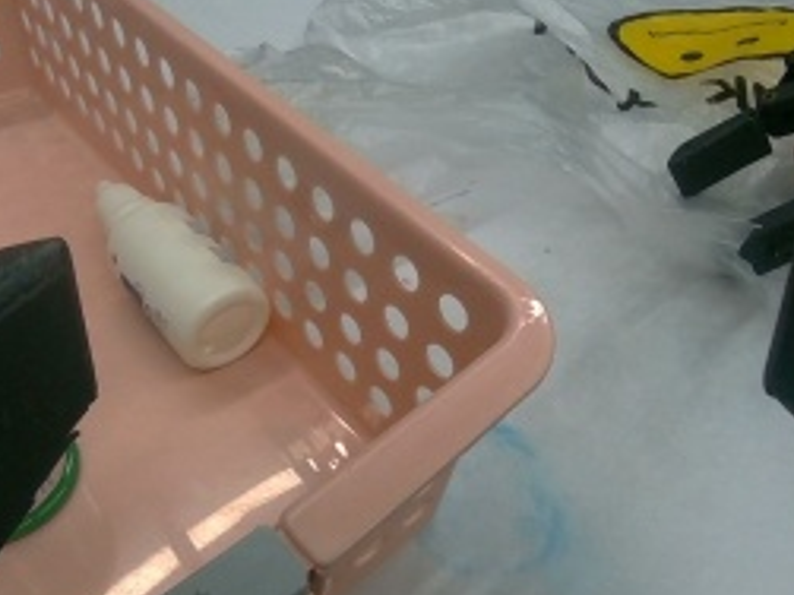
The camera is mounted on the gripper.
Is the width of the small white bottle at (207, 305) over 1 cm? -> Yes
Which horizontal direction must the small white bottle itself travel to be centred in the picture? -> right
